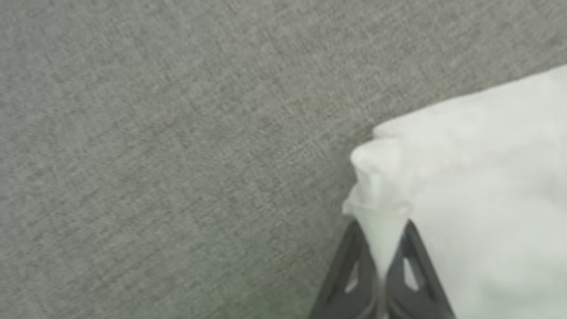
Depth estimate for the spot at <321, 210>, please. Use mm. Looks like 114mm.
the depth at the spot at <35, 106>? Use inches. That's 5.3in.
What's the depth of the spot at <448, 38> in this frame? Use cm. 11.5cm.
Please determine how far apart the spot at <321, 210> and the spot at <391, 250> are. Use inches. Approximately 1.1in.
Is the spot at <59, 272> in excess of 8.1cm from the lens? Yes.
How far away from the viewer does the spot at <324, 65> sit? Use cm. Looks like 12.0cm.
